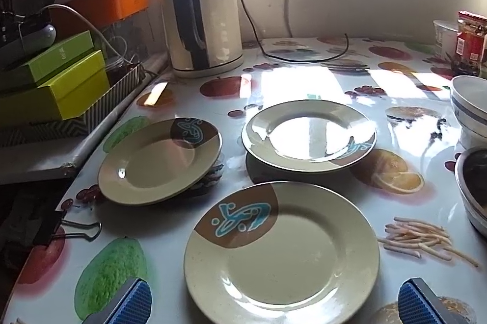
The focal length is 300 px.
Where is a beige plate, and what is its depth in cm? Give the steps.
Location: (283, 261)
Edges: (184, 262), (379, 262)
Size in the image = 379 − 184 = 195 px
Physical size ≈ 14.7 cm
Distance from the camera = focal length × physical size ÷ size in the image = 300 × 14.7 ÷ 195 = 22.6 cm
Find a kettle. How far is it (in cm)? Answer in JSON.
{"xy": [199, 2], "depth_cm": 42.3}
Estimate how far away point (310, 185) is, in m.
0.273
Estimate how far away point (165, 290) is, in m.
0.220
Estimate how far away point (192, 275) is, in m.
0.215
